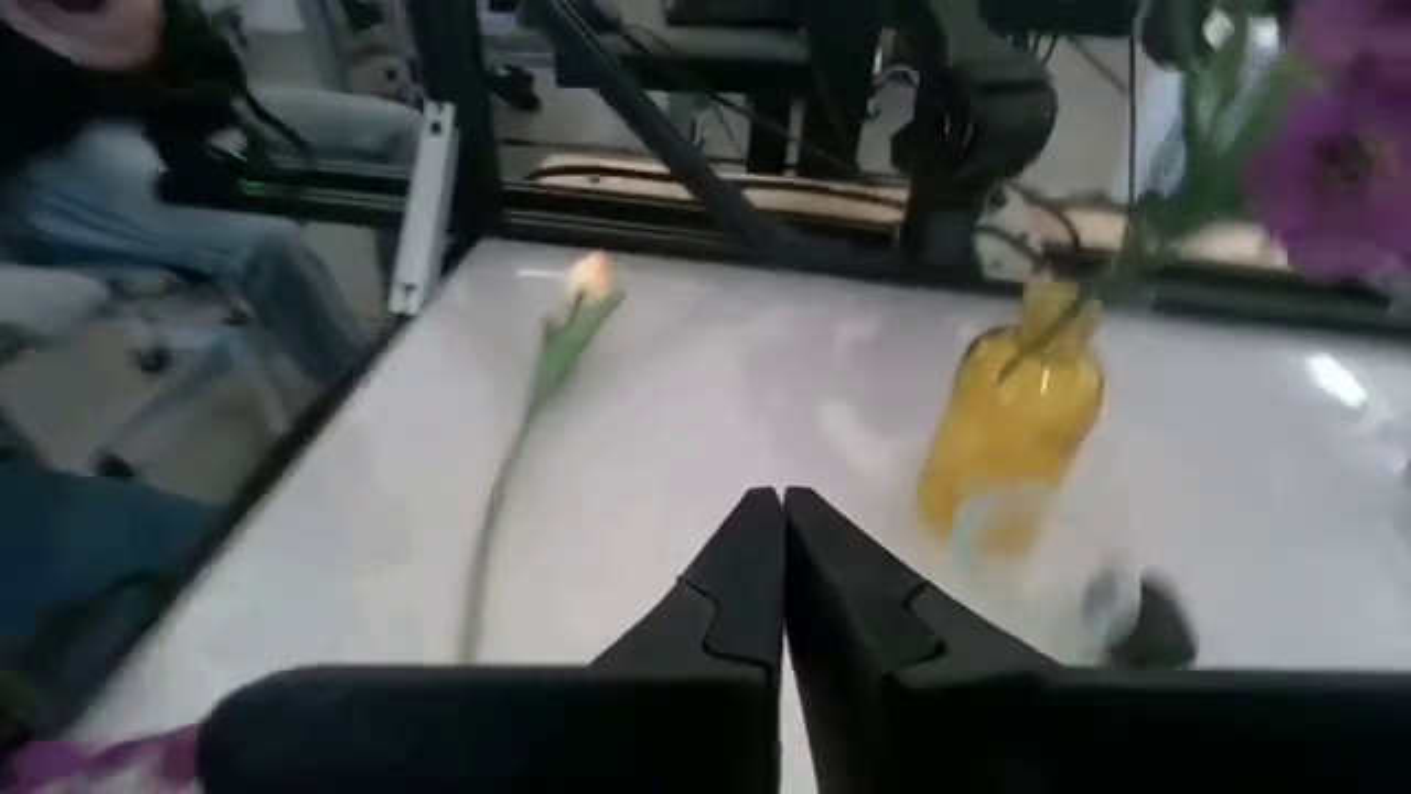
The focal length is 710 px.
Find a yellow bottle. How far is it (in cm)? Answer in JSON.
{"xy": [1021, 417], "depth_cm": 31.7}
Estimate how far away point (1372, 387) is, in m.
0.47
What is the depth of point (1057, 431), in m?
0.32
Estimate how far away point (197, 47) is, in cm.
51.3
